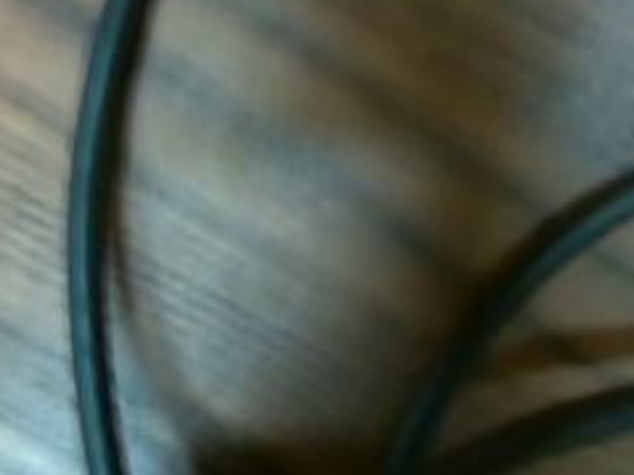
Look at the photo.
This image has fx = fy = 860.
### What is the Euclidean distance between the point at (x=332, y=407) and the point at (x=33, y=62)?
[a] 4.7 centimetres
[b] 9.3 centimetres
a

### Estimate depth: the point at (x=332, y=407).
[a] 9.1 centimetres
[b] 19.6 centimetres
a

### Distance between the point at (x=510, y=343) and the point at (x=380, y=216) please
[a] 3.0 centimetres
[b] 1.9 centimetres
b

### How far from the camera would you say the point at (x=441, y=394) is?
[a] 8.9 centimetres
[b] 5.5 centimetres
a

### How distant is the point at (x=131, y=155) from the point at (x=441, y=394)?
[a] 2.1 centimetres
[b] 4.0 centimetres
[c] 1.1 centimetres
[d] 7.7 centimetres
b

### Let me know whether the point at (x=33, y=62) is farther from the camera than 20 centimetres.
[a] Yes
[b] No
b

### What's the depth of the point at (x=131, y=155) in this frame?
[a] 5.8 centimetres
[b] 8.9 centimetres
b

